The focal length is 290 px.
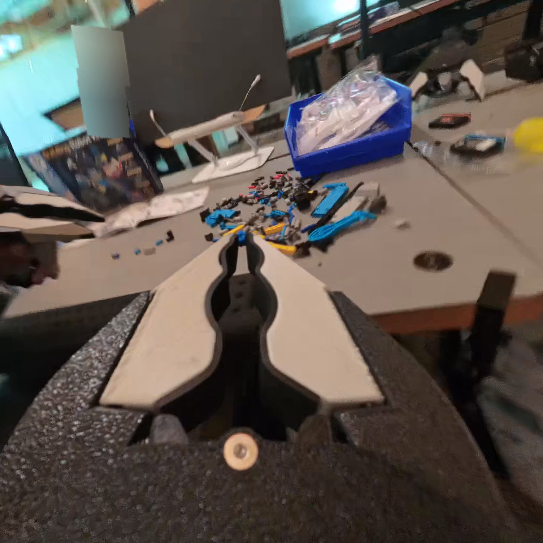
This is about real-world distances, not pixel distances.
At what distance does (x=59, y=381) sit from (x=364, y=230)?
1.253ft

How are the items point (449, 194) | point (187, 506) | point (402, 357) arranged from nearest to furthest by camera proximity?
point (187, 506) < point (402, 357) < point (449, 194)

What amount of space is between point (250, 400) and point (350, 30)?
7.445 feet

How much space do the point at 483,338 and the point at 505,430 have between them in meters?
0.444

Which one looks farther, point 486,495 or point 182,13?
point 182,13

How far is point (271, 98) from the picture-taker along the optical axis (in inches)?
24.80

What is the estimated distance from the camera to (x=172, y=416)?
60 mm

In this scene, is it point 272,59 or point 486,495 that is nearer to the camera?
point 486,495

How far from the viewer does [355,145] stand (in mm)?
533

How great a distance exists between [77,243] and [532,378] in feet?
3.135

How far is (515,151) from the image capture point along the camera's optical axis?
17.56 inches

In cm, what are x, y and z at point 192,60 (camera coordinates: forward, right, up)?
(65.4, -18.7, 49.3)

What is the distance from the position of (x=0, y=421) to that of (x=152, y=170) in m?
0.701

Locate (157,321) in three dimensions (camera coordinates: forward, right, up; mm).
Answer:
(81, -33, -14)

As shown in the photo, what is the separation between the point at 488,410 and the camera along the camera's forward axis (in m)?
0.604

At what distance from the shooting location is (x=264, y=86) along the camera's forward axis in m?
0.627

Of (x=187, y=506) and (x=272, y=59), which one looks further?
(x=272, y=59)

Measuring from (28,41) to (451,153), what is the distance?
5.362m

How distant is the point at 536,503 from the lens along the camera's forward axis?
0.544m

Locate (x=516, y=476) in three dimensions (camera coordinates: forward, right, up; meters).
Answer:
(0.591, 0.444, -0.376)

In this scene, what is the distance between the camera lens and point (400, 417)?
0.064 metres

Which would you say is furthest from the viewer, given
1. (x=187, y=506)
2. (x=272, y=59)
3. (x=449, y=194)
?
(x=272, y=59)

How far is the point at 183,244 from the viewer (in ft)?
1.705
